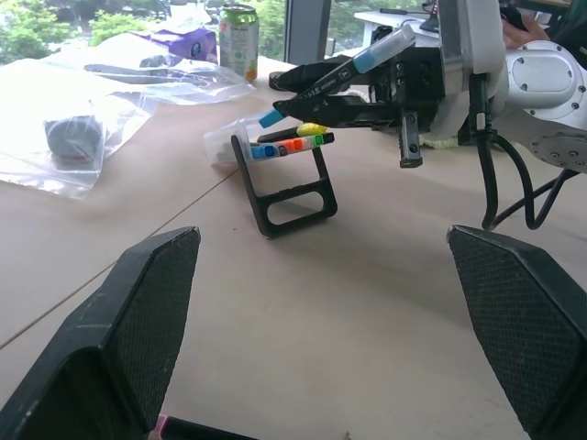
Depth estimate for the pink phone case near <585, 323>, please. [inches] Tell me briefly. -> I can't answer that: there isn't a pink phone case in the photo.
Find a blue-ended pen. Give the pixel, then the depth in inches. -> <353, 69>, 8.4 inches
